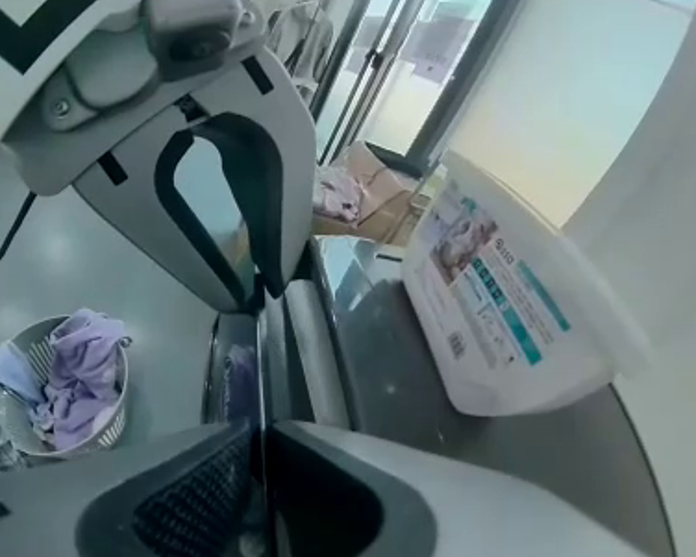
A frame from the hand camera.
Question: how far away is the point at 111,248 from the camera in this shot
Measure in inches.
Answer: About 41.6 inches

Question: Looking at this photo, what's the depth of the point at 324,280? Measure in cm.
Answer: About 18.5 centimetres

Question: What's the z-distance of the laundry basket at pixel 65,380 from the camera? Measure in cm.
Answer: About 49.3 centimetres

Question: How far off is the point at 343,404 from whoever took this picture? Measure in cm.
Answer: About 13.3 centimetres

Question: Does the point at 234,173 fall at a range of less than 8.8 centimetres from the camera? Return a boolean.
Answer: False

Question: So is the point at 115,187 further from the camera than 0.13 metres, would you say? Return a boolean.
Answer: False

